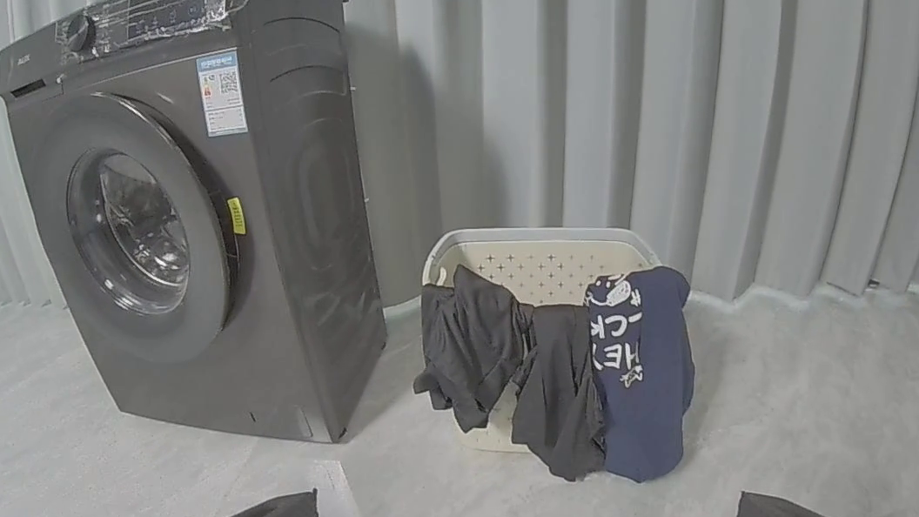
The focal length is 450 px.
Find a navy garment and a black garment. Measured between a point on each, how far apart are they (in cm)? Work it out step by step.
Navy garment: pixel (640, 339), depth ≈ 63.4 cm
Black garment: pixel (558, 408), depth ≈ 66.9 cm
Offset across the image ≈ 15.9 cm
Depth offset = 66.9 − 63.4 = 3.5 cm
Total distance = √(offset across the image² + depth offset²) = √(15.9² + 3.5²) = 16.3 cm
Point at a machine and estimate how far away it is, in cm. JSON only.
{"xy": [181, 116], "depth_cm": 53.2}
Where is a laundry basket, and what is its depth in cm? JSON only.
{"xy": [535, 265], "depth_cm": 89.4}
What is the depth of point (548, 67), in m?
0.99
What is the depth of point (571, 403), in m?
0.67
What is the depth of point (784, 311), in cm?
122.8
